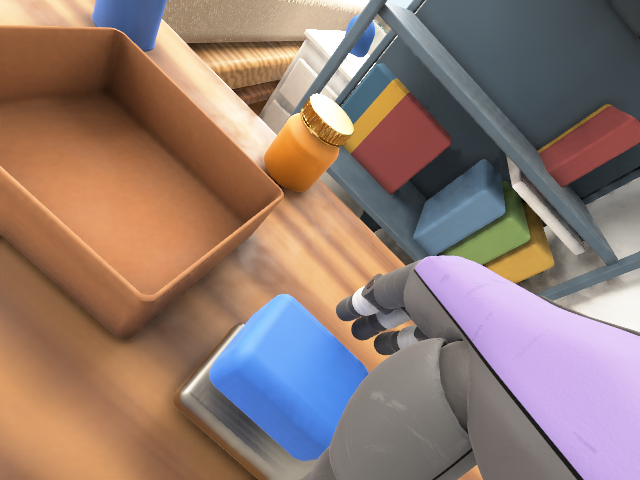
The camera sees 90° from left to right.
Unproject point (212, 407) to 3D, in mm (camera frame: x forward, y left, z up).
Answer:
(172, 58, -91)

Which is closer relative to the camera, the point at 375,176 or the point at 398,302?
the point at 398,302

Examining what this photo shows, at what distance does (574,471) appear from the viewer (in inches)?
1.73

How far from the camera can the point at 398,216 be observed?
1110 mm

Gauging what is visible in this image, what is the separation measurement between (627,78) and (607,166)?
0.264 metres

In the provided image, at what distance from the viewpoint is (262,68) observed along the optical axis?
1410mm

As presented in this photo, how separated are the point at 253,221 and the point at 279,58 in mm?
1542

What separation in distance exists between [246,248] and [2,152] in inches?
6.70

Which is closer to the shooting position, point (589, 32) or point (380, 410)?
point (380, 410)

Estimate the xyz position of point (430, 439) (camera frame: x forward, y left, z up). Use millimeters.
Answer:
(70, -24, -44)

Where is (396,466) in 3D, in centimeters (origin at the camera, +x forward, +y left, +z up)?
(7.3, -1.7, -5.2)

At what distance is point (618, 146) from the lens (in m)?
0.845

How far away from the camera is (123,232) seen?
0.221 m

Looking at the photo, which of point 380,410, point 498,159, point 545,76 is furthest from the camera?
point 498,159

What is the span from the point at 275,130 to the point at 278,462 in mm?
1520

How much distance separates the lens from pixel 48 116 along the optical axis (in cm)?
23.3

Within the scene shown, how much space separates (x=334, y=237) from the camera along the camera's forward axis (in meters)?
0.367

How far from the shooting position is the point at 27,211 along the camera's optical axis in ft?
0.497

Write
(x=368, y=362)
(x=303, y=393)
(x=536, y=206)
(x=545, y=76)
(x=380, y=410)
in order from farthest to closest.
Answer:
(x=545, y=76), (x=536, y=206), (x=368, y=362), (x=303, y=393), (x=380, y=410)

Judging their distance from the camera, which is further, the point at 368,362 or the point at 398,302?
the point at 368,362

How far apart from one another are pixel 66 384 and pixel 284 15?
1.565 metres

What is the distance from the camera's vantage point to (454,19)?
102.3 centimetres

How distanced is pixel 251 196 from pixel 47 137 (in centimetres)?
14.6
